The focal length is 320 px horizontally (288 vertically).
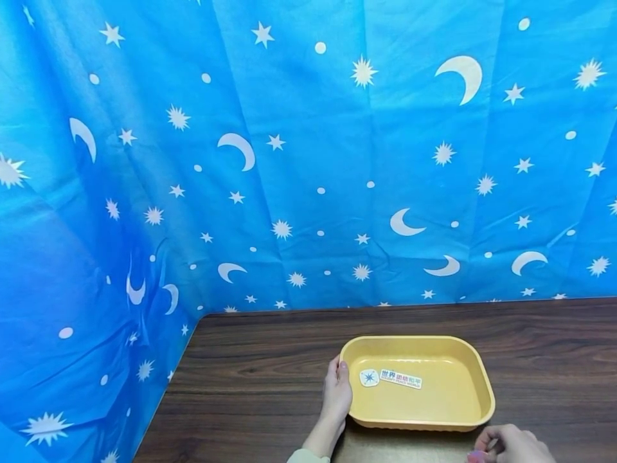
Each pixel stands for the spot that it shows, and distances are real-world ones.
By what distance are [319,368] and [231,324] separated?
0.865 ft

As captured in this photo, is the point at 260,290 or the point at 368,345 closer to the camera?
the point at 368,345

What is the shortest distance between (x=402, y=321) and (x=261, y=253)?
357 mm

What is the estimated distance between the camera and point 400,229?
60.2 cm

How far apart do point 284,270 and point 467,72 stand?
515mm

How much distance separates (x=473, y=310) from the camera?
702 mm

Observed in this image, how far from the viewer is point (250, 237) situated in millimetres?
661

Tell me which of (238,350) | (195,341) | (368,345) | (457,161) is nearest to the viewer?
(457,161)

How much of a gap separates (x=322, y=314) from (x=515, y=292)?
431 millimetres

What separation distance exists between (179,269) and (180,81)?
415 mm

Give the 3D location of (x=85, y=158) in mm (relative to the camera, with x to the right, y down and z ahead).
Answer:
(-313, -114, 454)

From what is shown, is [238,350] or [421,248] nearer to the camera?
[421,248]

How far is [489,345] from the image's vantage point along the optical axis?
2.018 feet

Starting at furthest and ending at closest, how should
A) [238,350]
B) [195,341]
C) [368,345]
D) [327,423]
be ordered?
[195,341] → [238,350] → [368,345] → [327,423]

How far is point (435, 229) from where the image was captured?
594 mm

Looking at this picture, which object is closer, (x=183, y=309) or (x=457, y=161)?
(x=457, y=161)

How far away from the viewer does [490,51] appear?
1.423ft

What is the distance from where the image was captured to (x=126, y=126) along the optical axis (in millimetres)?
528

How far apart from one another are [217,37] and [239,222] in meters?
0.341

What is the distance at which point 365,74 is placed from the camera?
0.443 m

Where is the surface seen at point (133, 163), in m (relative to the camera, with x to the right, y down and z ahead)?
(-0.299, -0.129, 0.553)

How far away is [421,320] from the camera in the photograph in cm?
69.9

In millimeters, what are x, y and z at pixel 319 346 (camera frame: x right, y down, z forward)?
(23, 275, 681)
